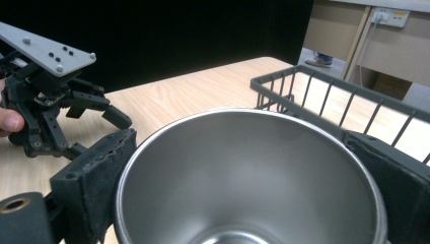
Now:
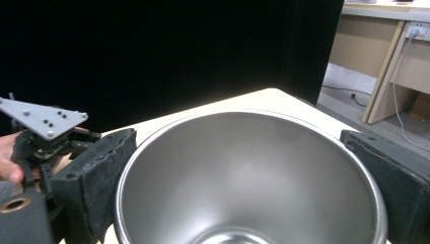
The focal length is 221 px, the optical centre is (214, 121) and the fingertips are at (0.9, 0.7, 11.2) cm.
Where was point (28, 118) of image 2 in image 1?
[30, 48]
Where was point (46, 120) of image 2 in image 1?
[51, 53]
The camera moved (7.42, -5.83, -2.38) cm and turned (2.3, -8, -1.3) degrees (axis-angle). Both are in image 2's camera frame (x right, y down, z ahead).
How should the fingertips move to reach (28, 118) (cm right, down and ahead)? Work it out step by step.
Match in image 1: (30, 48)
Lens distortion: small
Without the rotation = (30, 48) rotated by (-2.3, 8, 1.3) degrees = (80, 61)
Disparity in y = 61 − 118 = -57 px
Pixels from centre = 61 − 121 = -60 px
Depth = (focal length × move down − pixels from centre × move ahead) / disparity = (221 × (-5.83) − (-60) × (-2.38)) / (-57) = (-1288.43 − 142.8) / (-57) = -1431.23 / (-57) = 25.1 cm
Right of the camera ≈ -21.3 cm
Down from the camera ≈ -0.4 cm
From the fingertips = (right, down, depth) − fingertips = (-21.3, -0.4, 25.1) − (0.9, 0.7, 11.2) = (-22.2, -1.1, 13.9) cm
If I closed now, would that point be between the fingertips? no
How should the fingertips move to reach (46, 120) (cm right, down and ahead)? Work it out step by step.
Match in image 1: (51, 53)
Lens distortion: small
Without the rotation = (51, 53) rotated by (-2.3, 8, 1.3) degrees = (97, 65)
Disparity in y = 65 − 120 = -55 px
Pixels from centre = 65 − 121 = -56 px
Depth = (focal length × move down − pixels from centre × move ahead) / disparity = (221 × (-5.83) − (-56) × (-2.38)) / (-55) = (-1288.43 − 133.28) / (-55) = -1421.71 / (-55) = 25.8 cm
Right of the camera ≈ -19.9 cm
Down from the camera ≈ -0.2 cm
From the fingertips = (right, down, depth) − fingertips = (-19.9, -0.2, 25.8) − (0.9, 0.7, 11.2) = (-20.8, -0.9, 14.6) cm
If I closed now, would that point be between the fingertips? no
